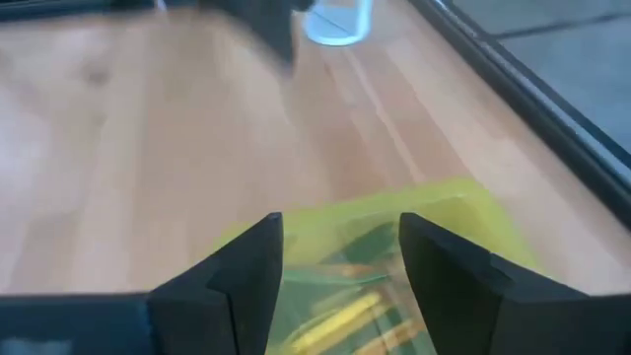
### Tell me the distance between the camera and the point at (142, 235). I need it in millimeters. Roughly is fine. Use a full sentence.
The distance between the lens and the point at (142, 235) is 278 millimeters.

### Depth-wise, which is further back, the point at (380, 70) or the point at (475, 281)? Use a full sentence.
Comparing how far the point at (380, 70) and the point at (475, 281) are from the camera, the farther is the point at (380, 70).

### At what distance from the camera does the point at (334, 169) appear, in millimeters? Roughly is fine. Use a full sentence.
The camera is separated from the point at (334, 169) by 318 millimeters.

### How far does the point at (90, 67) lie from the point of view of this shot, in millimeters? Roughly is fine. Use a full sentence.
The z-distance from the camera to the point at (90, 67) is 427 millimeters.

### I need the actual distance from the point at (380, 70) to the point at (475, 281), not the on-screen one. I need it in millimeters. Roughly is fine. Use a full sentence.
The point at (380, 70) and the point at (475, 281) sit about 385 millimeters from each other.

